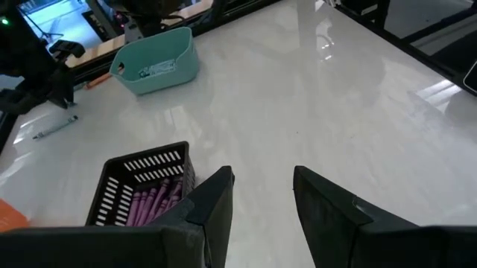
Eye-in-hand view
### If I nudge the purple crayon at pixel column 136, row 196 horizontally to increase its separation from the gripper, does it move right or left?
left

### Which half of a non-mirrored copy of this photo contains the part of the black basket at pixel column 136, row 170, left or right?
left

